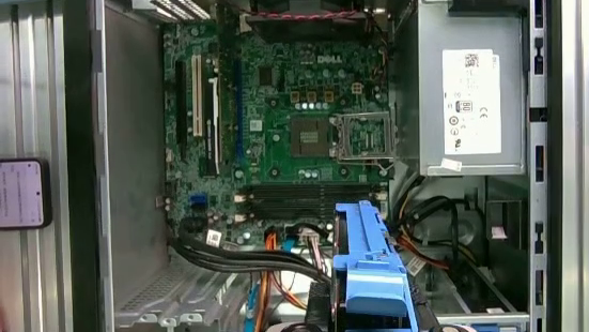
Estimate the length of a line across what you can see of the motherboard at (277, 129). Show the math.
Real size ≈ 24.5 cm
Endpoints: (165, 131), (392, 128)
Size in the image = √((392 − 165)² + (131 − 128)²) = 227 px
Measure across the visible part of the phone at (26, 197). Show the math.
Real size ≈ 7.9 cm
Endpoints: (26, 157), (26, 228)
Size in the image = 228 − 157 = 71 px
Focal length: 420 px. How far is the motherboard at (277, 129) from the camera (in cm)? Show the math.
Depth = focal length × real size / size in the image = 420 × 24.5 / 227 = 45.3 cm
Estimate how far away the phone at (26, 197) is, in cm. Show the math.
Depth = focal length × real size / size in the image = 420 × 7.9 / 71 = 46.7 cm
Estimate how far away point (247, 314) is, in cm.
40.3
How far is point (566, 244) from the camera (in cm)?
47.6
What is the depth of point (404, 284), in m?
0.126
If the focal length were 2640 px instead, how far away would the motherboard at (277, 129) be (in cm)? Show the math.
Depth = focal length × real size / size in the image = 2640 × 24.5 / 227 = 284.9 cm
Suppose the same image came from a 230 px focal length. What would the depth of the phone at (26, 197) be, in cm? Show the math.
Depth = focal length × real size / size in the image = 230 × 7.9 / 71 = 25.6 cm
